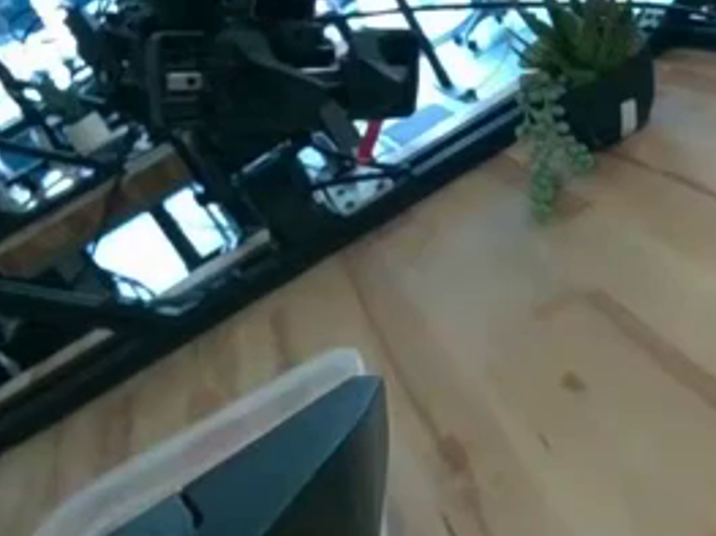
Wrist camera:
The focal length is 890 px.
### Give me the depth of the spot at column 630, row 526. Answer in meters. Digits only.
0.324

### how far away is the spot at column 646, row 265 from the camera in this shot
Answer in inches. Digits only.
19.2

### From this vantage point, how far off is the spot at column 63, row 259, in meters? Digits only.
1.870

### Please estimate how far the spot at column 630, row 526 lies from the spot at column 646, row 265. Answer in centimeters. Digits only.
20.1

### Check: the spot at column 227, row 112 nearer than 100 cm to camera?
yes

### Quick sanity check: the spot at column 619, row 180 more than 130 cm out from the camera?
no

